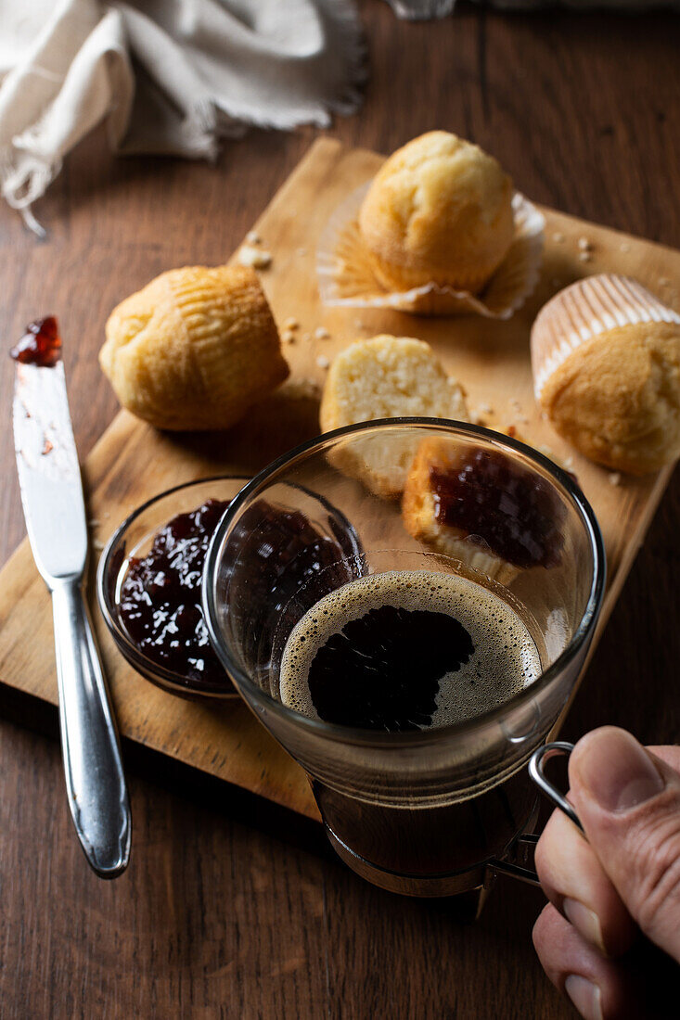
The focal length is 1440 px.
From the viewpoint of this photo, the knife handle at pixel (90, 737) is 0.39 m away.
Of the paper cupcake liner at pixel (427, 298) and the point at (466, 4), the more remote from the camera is the point at (466, 4).
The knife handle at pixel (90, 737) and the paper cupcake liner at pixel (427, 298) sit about 0.19 m from each other.
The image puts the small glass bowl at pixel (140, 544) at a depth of 0.42 m.
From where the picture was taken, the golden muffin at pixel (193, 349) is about 0.43 m away.
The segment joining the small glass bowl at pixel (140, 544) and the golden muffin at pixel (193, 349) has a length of 0.06 m.
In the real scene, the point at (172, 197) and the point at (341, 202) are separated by 0.07 m, point to point.
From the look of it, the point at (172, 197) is 0.55 m from the camera.
